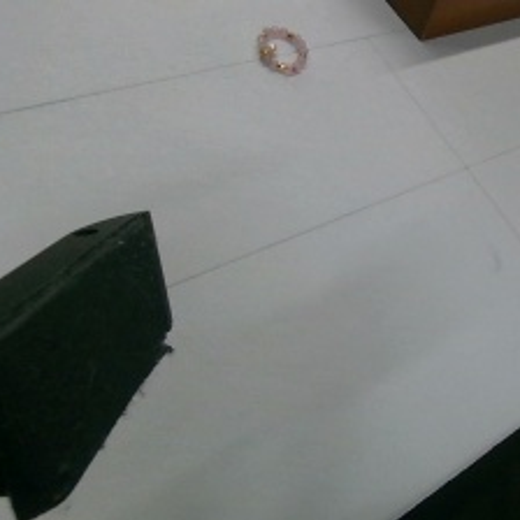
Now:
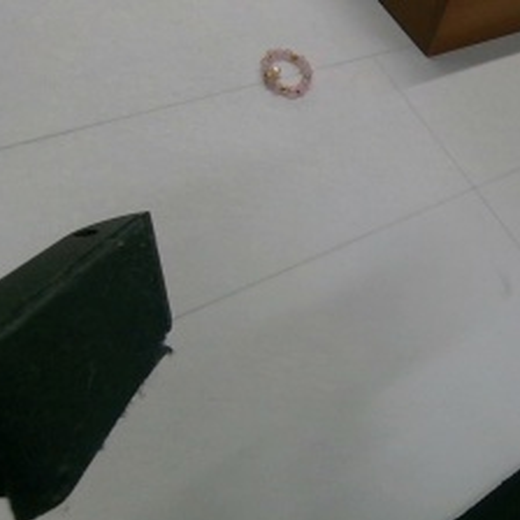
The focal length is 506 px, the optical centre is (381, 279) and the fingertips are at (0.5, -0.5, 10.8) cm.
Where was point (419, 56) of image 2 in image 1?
[412, 40]
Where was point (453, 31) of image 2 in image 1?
[447, 15]
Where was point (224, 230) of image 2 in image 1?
[221, 201]
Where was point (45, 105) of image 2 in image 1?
[40, 73]
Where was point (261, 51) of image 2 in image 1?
[257, 28]
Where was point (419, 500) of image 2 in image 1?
[402, 481]
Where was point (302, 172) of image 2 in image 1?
[299, 148]
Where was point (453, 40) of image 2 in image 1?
[447, 24]
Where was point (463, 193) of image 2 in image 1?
[456, 172]
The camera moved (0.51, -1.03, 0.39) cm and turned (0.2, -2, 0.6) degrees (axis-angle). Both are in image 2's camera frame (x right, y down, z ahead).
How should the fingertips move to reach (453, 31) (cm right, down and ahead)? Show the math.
In image 1: (447, 15)
Lens distortion: small
With the camera's turn undone = (447, 15) rotated by (-0.2, 2, -0.6) degrees = (462, 15)
Parallax in y = 15 - 31 = -16 px
Pixels from centre = 15 - 279 = -264 px
Depth = (focal length · move down - pixels from centre · move ahead) / parallax = (506 · (-1.03) - (-264) · 0.39) / (-16) = (-521.18 - (-102.96)) / (-16) = -418.22 / (-16) = 26.1 cm
Right of the camera = (x - centre x) · depth / focal length = (453 - 381) · 26.1 / 506 = 3.7 cm
Down from the camera = (y - centre y) · depth / focal length = (31 - 279) · 26.1 / 506 = -12.8 cm
Offset = (right, down, depth) - fingertips = (3.7, -12.8, 26.1) - (0.5, -0.5, 10.8) = (3.2, -12.3, 15.3) cm
Between the fingers? no
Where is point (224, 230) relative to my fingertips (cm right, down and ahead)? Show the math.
In image 1: (221, 201)
Lens distortion: small
With the camera's turn undone = (221, 201) rotated by (-0.2, 2, -0.6) degrees = (240, 205)
Parallax in y = 205 - 230 = -25 px
Pixels from centre = 205 - 279 = -74 px
Depth = (focal length · move down - pixels from centre · move ahead) / parallax = (506 · (-1.03) - (-74) · 0.39) / (-25) = (-521.18 - (-28.86)) / (-25) = -492.32 / (-25) = 19.7 cm
Right of the camera = (x - centre x) · depth / focal length = (224 - 381) · 19.7 / 506 = -6.1 cm
Down from the camera = (y - centre y) · depth / focal length = (230 - 279) · 19.7 / 506 = -1.9 cm
Offset = (right, down, depth) - fingertips = (-6.1, -1.9, 19.7) - (0.5, -0.5, 10.8) = (-6.6, -1.4, 8.9) cm
Between the fingers? no
